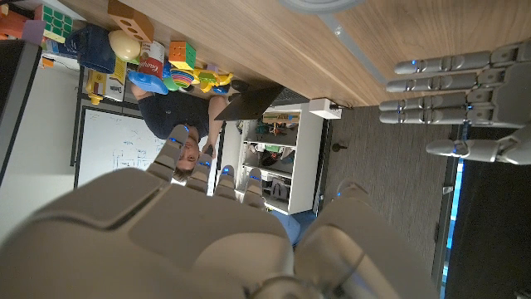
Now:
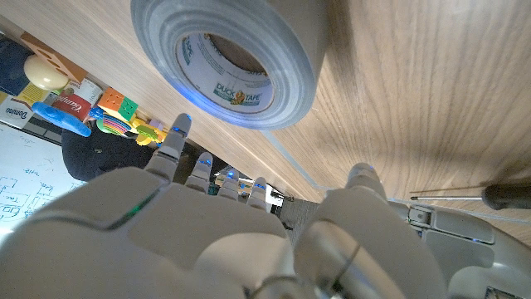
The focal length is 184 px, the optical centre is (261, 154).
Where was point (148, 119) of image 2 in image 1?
[205, 65]
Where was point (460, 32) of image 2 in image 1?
out of view
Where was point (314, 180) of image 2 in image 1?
[381, 73]
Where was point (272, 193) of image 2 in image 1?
[331, 106]
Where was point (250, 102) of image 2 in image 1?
out of view
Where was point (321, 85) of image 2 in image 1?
out of view
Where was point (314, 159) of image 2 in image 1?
[386, 41]
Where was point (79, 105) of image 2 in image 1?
[155, 66]
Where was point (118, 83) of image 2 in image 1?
[189, 26]
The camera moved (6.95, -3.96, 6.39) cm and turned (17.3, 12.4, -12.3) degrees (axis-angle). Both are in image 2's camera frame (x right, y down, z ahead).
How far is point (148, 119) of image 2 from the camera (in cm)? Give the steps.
Same point in image 1: (205, 65)
Lens distortion: small, but non-square pixels can throw off triangulation
Depth by eye ≈ 59.9 cm
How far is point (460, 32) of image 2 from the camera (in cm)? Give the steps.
Same point in image 1: out of view, so can't triangulate
Depth by eye ≈ 11.3 cm
